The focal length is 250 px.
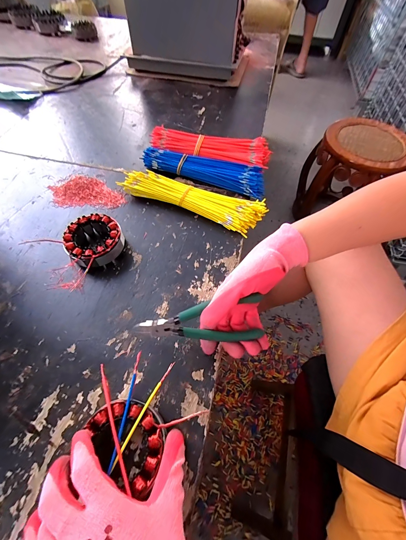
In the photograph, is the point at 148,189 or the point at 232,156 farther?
the point at 232,156

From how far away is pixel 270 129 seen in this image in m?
1.695

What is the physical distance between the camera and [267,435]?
0.747 meters

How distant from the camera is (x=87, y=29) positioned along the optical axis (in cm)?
88.3

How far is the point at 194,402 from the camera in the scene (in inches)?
11.56

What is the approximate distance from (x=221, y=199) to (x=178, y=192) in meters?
0.078

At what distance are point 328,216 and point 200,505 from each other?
815 mm

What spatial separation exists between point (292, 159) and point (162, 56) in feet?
3.147

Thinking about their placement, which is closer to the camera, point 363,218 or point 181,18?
point 363,218

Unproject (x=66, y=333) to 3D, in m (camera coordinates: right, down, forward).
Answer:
(-0.189, 0.088, 0.341)

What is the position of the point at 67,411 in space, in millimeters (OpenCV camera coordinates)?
(-160, 167, 291)

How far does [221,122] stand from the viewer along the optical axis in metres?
0.621

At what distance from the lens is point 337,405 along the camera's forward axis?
1.368 feet

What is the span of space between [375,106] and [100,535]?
1.771m

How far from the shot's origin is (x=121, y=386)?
0.303m

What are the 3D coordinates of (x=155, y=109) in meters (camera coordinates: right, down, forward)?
(-0.127, -0.428, 0.659)

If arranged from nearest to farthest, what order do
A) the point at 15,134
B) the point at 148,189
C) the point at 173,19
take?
1. the point at 148,189
2. the point at 15,134
3. the point at 173,19

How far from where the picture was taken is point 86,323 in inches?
13.72

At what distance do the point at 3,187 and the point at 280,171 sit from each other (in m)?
1.271

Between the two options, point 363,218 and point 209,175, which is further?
point 209,175

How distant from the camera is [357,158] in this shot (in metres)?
0.844

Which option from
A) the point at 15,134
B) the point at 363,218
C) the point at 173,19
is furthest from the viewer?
the point at 173,19

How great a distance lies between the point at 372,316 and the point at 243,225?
25.1 cm
